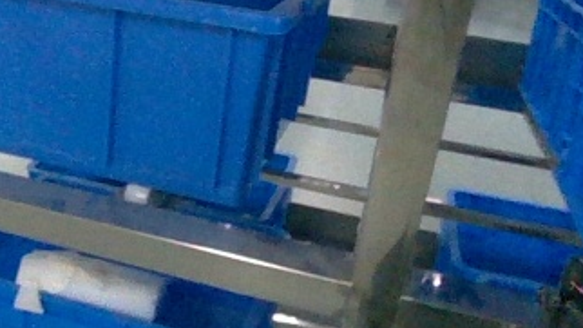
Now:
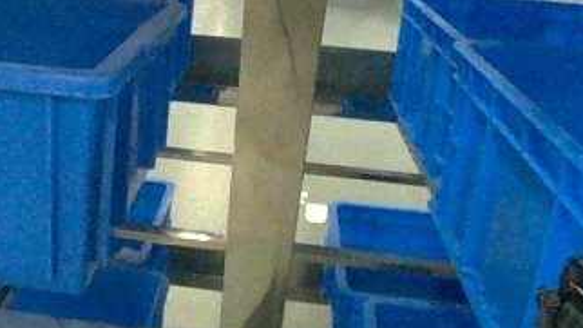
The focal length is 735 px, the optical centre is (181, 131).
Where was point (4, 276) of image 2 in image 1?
[172, 184]
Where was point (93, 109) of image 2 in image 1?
[265, 45]
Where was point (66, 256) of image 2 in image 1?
[226, 171]
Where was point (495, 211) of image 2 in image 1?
out of view
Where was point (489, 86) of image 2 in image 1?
out of view
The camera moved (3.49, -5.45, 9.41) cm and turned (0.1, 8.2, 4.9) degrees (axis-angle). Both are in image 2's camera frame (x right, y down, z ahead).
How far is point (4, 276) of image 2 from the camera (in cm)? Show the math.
In image 1: (172, 184)
Lens distortion: small
With the camera's turn undone = (172, 184) rotated by (-0.1, -8.2, -4.9) degrees = (71, 191)
Parallax in y = 191 − 276 = -85 px
Pixels from centre = 191 − 131 = 60 px
Depth = (focal length × move down − pixels from centre × move ahead) / parallax = (735 × (-5.45) − 60 × 9.41) / (-85) = (-4005.75 − 564.6) / (-85) = -4570.35 / (-85) = 53.8 cm
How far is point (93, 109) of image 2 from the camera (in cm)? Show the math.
In image 1: (265, 45)
Lens distortion: small
With the camera's turn undone = (265, 45) rotated by (-0.1, -8.2, -4.9) degrees = (152, 44)
Parallax in y = 44 − 109 = -65 px
Pixels from centre = 44 − 131 = -87 px
Depth = (focal length × move down − pixels from centre × move ahead) / parallax = (735 × (-5.45) − (-87) × 9.41) / (-65) = (-4005.75 − (-818.67)) / (-65) = -3187.08 / (-65) = 49.0 cm
